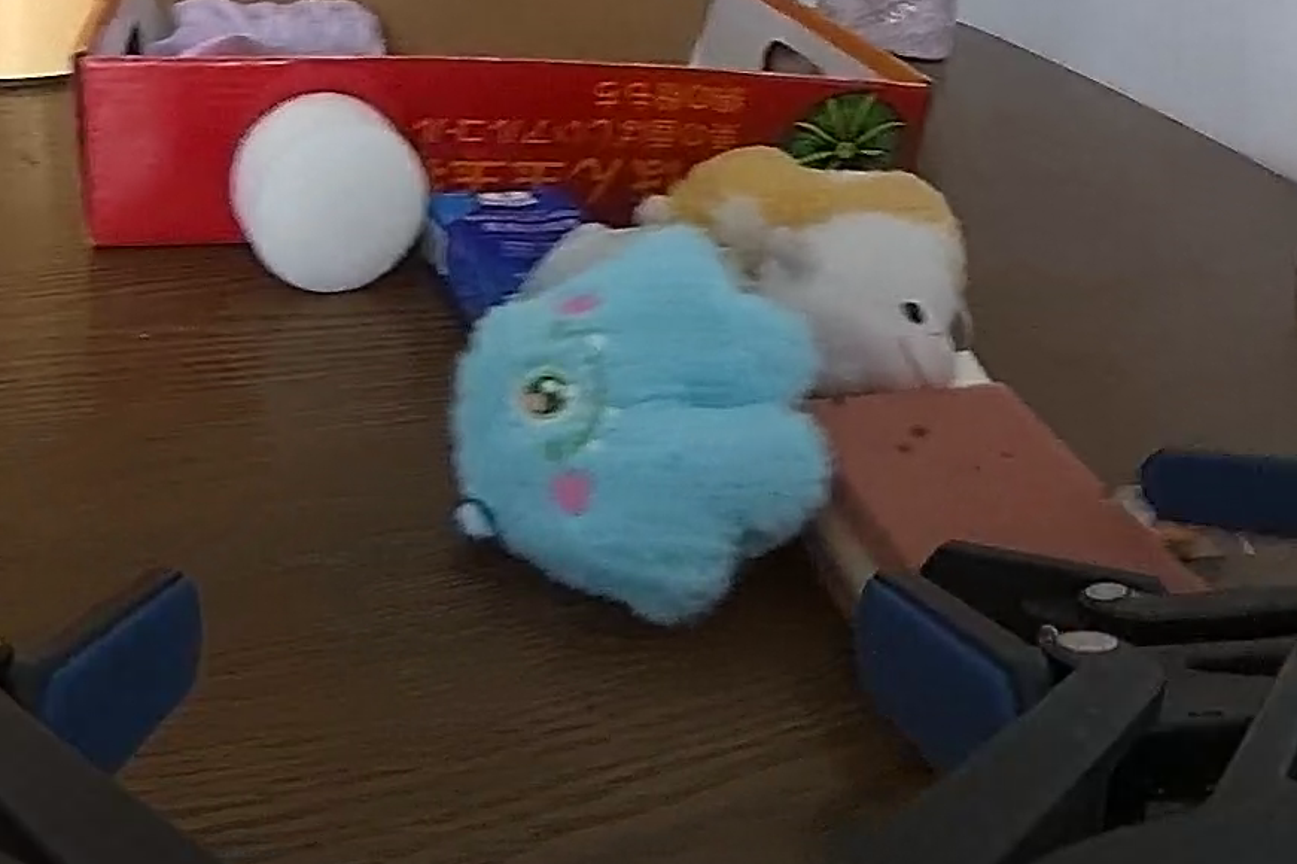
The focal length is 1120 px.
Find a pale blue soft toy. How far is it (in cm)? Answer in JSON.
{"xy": [633, 437], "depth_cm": 24.3}
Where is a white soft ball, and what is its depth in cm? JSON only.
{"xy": [328, 180], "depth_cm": 34.5}
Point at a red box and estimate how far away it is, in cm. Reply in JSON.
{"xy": [593, 73], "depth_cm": 39.2}
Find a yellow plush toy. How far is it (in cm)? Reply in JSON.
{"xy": [865, 255], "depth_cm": 30.3}
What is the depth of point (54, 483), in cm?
26.4
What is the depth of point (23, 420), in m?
0.285
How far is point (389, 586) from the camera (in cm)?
24.8
